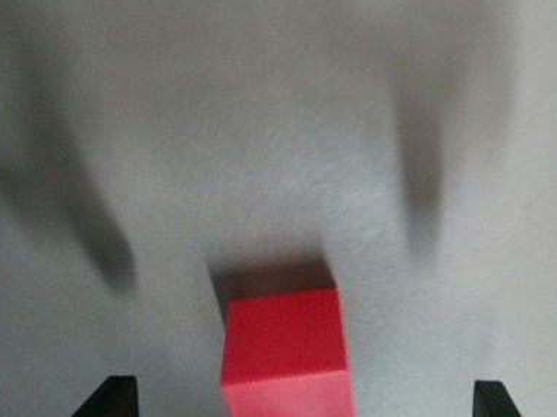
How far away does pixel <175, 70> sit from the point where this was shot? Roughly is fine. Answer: 0.14 m
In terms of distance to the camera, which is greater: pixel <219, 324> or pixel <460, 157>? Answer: pixel <219, 324>
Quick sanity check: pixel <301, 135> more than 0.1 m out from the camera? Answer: yep
